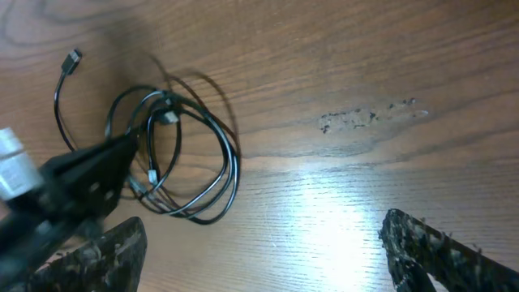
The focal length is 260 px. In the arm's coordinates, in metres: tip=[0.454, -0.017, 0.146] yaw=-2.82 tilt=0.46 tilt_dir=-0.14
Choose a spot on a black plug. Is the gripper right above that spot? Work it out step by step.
Black plug: pixel (70, 62)
Where the gripper would land: (329, 148)
Gap right in the picture: about -0.341 m
Gap up in the picture: about 0.083 m
Picture right, in the arm's axes = (cos(yaw), sin(yaw)) = (cos(-2.82), sin(-2.82)) = (-0.949, -0.316)
Picture up, in the arm's axes = (-sin(yaw), cos(yaw)) = (0.316, -0.949)
Move = gap right * picture right + gap up * picture up = -0.341 * (-0.949, -0.316) + 0.083 * (0.316, -0.949) = (0.350, 0.029) m
Goal = tip + move = (0.454, -0.017) + (0.350, 0.029) = (0.804, 0.012) m
Distance to move = sqrt(0.350^2 + 0.029^2) = 0.351 m
Lined up (within 0.02 m)? 0.351 >= 0.02, so no
